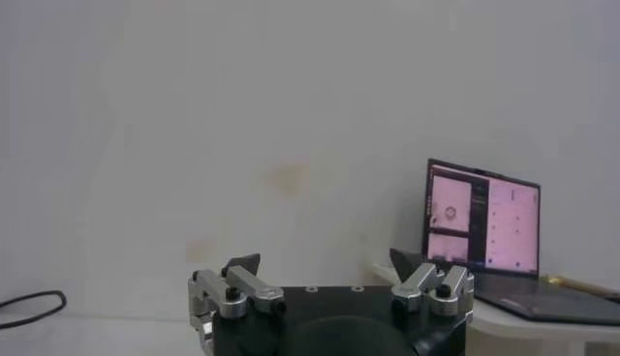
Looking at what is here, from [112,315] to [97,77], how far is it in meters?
0.457

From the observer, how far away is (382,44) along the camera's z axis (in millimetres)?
780

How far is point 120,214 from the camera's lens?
0.611 m

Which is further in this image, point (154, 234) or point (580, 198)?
point (580, 198)

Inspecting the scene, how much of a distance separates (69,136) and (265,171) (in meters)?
0.376

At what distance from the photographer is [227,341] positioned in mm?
134

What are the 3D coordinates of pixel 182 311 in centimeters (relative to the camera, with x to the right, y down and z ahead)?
(-25.9, 25.4, 63.3)

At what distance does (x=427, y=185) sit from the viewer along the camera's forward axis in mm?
725

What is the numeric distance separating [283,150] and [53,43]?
0.482 metres

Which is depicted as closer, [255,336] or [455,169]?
[255,336]

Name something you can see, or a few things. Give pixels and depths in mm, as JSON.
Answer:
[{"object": "laptop", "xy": [484, 227], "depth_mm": 757}]

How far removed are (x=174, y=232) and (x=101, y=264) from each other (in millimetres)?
141

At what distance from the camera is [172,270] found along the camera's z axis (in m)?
0.633

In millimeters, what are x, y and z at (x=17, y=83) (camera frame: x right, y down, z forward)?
(-548, -187, 589)

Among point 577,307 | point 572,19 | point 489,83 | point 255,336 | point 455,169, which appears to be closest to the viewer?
point 255,336

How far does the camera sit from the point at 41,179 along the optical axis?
58.0cm

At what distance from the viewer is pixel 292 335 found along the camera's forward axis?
0.132 metres

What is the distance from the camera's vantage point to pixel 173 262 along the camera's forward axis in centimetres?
63.4
